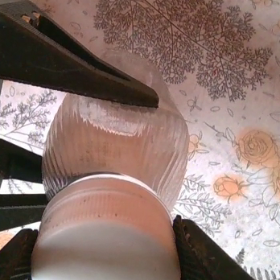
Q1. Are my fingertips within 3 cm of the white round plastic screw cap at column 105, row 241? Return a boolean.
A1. true

